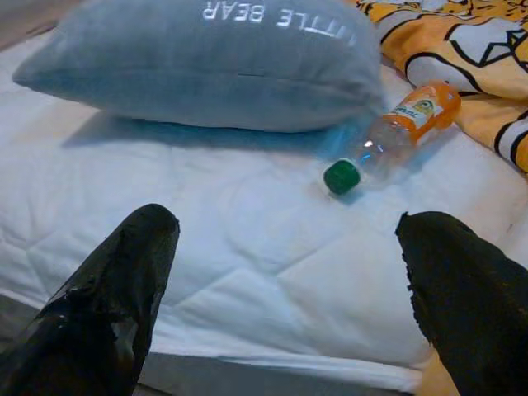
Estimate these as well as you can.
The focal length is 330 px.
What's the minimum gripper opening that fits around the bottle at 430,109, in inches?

2.0in

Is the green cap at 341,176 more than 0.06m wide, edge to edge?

No

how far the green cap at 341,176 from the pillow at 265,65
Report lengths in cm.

12.7cm

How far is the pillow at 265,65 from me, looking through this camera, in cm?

31.5cm

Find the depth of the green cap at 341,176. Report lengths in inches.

12.2in

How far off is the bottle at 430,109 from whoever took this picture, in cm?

34.2cm

